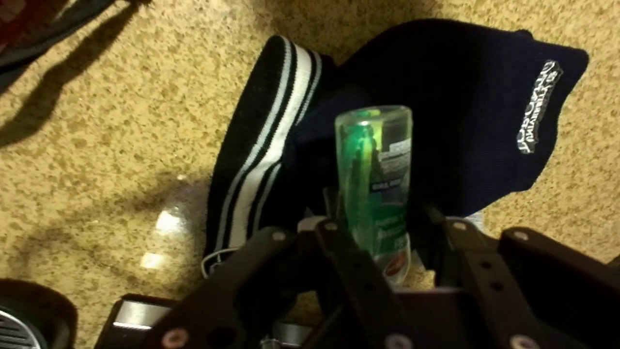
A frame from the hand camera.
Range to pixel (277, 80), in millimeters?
I'd say 254mm.
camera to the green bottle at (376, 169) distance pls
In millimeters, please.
It's 148mm away.
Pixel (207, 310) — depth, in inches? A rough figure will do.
Somewhere near 3in.
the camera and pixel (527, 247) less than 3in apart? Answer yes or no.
no
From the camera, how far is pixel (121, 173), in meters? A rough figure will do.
Around 0.29m.
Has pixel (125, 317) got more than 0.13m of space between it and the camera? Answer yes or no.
yes
